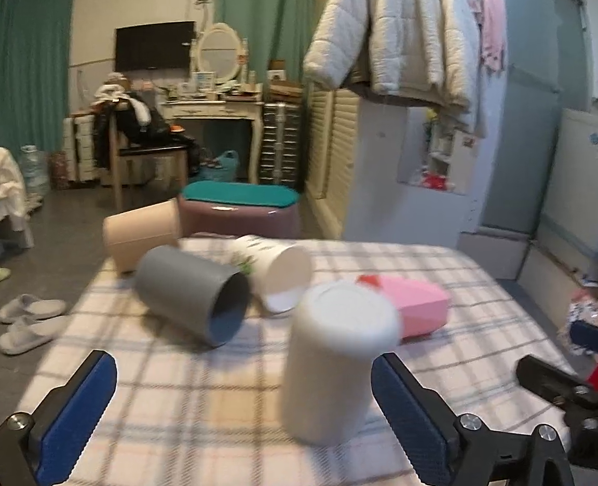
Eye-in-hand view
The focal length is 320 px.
camera-nearest of the table at pixel (203, 407) and the white paper cup at pixel (281, 272) = table
measured depth of the spot at pixel (141, 405) (centimeters) = 19.8
measured depth of the grey cup at pixel (195, 298) (centimeters) = 24.9
estimated depth of the beige cup at pixel (138, 236) (centimeters) = 33.4
d(the grey cup at pixel (195, 298), the white paper cup at pixel (281, 272)) (centimeters) = 9.9
depth to the spot at pixel (478, 327) (centimeters) = 34.3
closer: the spot at pixel (364, 100) or the spot at pixel (153, 92) = spot at pixel (364, 100)
depth reading for the spot at pixel (14, 97) (centimeters) = 212.1
